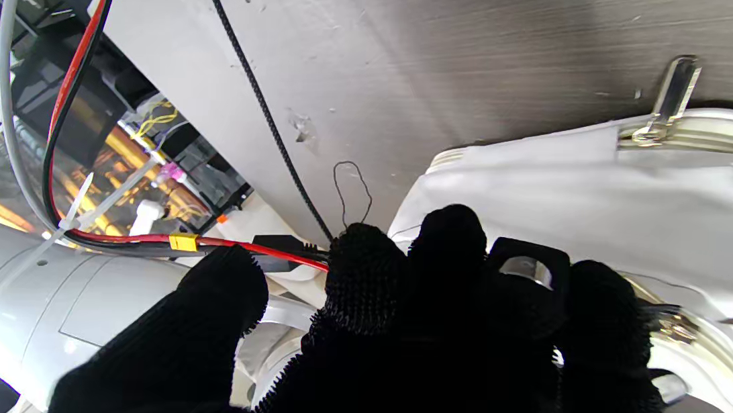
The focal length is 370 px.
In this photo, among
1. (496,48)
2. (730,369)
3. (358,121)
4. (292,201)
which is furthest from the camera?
(292,201)

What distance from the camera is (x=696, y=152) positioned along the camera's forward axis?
0.538 ft

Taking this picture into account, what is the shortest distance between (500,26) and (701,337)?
0.582ft

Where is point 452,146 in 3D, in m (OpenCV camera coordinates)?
(0.072, -0.050, 0.311)

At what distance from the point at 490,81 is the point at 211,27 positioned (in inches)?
14.24

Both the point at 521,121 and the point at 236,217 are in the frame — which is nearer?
the point at 521,121

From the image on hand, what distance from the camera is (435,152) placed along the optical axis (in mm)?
335

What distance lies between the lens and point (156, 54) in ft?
2.263

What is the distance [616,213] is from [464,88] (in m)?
0.125

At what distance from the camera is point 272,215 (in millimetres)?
1084

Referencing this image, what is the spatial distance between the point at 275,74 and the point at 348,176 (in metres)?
0.160

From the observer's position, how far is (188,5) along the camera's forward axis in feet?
1.461

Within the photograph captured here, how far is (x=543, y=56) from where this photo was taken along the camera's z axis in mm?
200

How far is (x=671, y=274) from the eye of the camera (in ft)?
0.521

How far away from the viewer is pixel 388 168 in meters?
0.420

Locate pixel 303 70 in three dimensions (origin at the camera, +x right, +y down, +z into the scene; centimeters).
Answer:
(-6.3, -13.7, 37.9)

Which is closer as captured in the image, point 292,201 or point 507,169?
point 507,169

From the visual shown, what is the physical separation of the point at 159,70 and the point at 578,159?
80.9 centimetres

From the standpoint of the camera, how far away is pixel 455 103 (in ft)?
0.892

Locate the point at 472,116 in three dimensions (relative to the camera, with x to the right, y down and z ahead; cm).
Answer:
(7.7, -6.5, 27.0)

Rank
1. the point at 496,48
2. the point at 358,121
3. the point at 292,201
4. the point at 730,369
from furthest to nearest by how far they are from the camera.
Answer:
the point at 292,201, the point at 358,121, the point at 496,48, the point at 730,369

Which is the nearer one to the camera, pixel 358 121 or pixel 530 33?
pixel 530 33

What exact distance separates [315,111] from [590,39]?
1.003 ft
